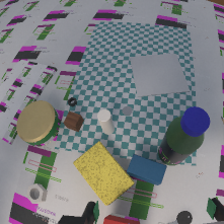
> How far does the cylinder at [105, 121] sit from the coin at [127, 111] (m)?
0.076
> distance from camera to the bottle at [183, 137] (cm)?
18.7
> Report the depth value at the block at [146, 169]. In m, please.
0.248
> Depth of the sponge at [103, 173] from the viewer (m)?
0.264
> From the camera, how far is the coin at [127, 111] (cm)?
33.7
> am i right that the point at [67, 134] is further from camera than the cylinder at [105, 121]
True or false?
true
